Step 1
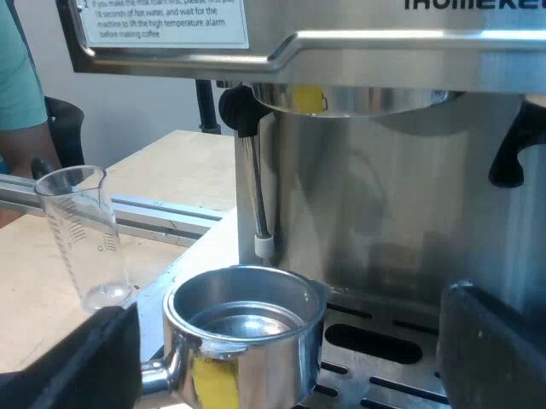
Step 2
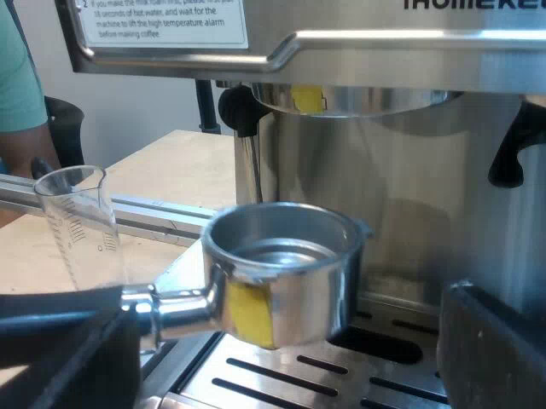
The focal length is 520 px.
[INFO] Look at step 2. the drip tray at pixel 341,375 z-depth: 27.9 centimeters
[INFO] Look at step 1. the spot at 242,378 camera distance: 17.3 centimeters
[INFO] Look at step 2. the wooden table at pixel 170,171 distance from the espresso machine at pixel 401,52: 56.4 centimeters
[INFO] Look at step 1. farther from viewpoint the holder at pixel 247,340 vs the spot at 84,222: the spot at 84,222
